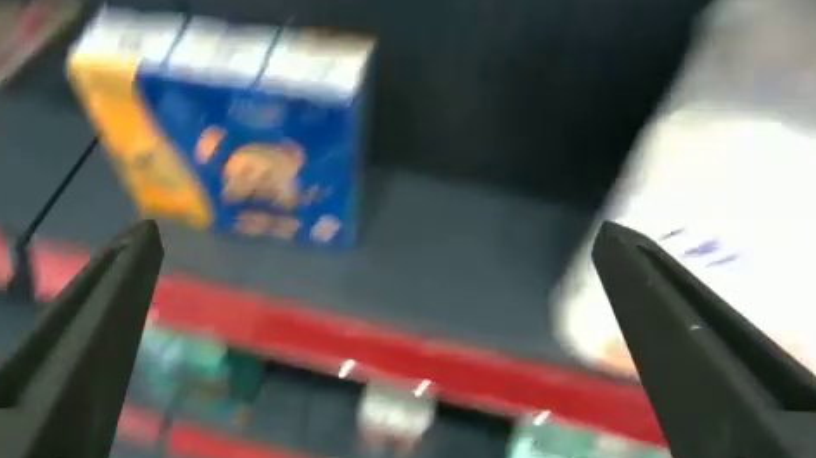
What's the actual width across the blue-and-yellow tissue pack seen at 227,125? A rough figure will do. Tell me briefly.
Best guess: 166 millimetres.
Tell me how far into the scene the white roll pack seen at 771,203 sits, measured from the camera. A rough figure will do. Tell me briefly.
About 221 millimetres from the camera.
